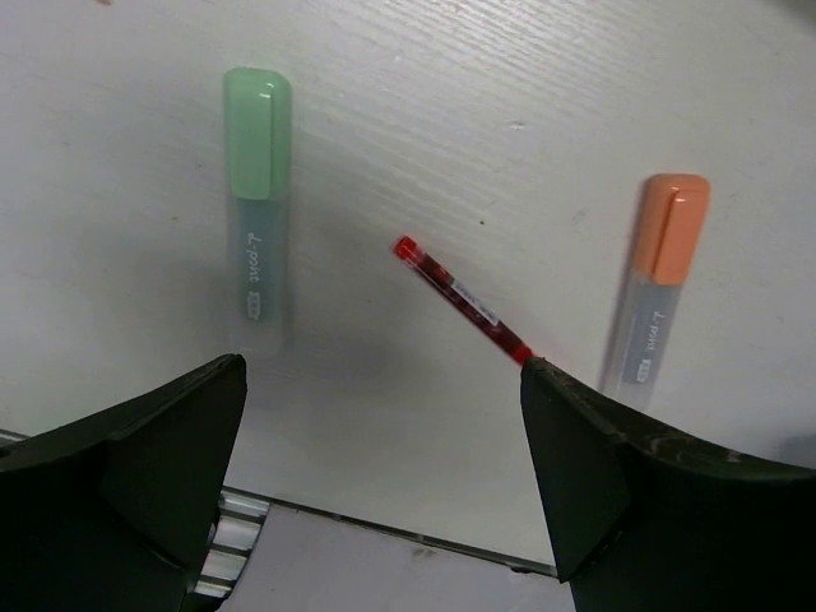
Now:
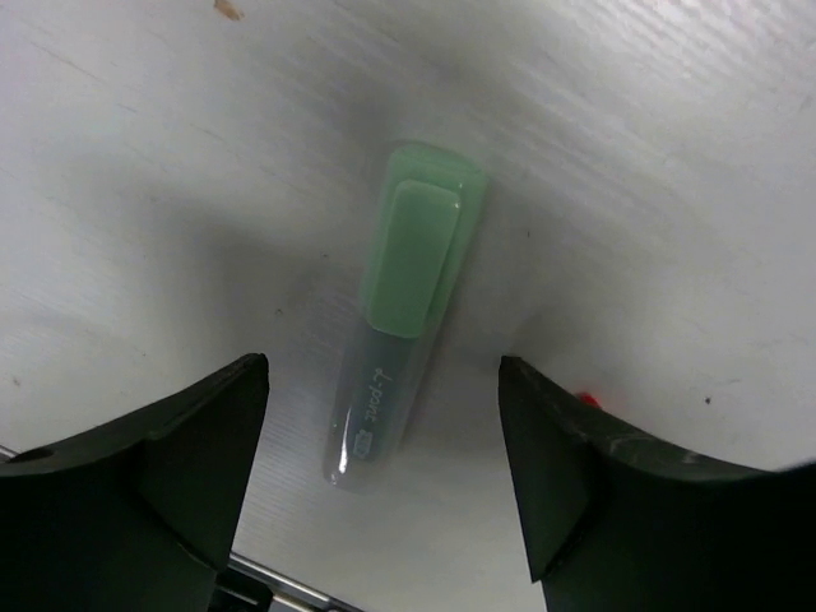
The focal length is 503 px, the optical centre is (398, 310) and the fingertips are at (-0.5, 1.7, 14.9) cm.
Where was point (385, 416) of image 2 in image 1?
[265, 273]
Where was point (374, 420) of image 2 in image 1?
[257, 280]
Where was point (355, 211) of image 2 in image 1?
[210, 124]
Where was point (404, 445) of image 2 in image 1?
[291, 302]
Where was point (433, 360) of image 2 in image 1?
[292, 231]
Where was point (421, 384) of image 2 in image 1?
[289, 254]
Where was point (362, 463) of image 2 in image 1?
[258, 323]
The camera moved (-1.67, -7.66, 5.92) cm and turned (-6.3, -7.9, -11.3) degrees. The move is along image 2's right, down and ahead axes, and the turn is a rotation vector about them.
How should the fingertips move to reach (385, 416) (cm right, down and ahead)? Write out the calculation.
Same point in image 1: (265, 273)
Lens distortion: small
With the camera's turn undone = (265, 273) rotated by (6.3, 7.9, 11.3) degrees = (350, 200)
Disparity in y = 200 - 416 = -216 px
Pixels from centre = 200 - 310 = -110 px
Depth = (focal length * move down - pixels from centre * move ahead) / disparity = (503 * (-7.66) - (-110) * 5.92) / (-216) = (-3852.98 - (-651.2)) / (-216) = -3201.78 / (-216) = 14.8 cm
Right of the camera = (x - centre x) * depth / focal length = (385 - 398) * 14.8 / 503 = -0.4 cm
Down from the camera = (y - centre y) * depth / focal length = (416 - 310) * 14.8 / 503 = 3.1 cm
Offset = (right, down, depth) - fingertips = (-0.4, 3.1, 14.8) - (-0.5, 1.7, 14.9) = (0.1, 1.4, -0.1) cm
Between the fingers? yes
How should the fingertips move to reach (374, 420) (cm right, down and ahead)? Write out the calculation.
Same point in image 1: (257, 280)
Lens distortion: small
With the camera's turn undone = (257, 280) rotated by (6.3, 7.9, 11.3) degrees = (341, 206)
Disparity in y = 206 - 420 = -214 px
Pixels from centre = 206 - 310 = -104 px
Depth = (focal length * move down - pixels from centre * move ahead) / disparity = (503 * (-7.66) - (-104) * 5.92) / (-214) = (-3852.98 - (-615.68)) / (-214) = -3237.3 / (-214) = 15.1 cm
Right of the camera = (x - centre x) * depth / focal length = (374 - 398) * 15.1 / 503 = -0.7 cm
Down from the camera = (y - centre y) * depth / focal length = (420 - 310) * 15.1 / 503 = 3.3 cm
Offset = (right, down, depth) - fingertips = (-0.7, 3.3, 15.1) - (-0.5, 1.7, 14.9) = (-0.2, 1.6, 0.2) cm
Between the fingers? maybe
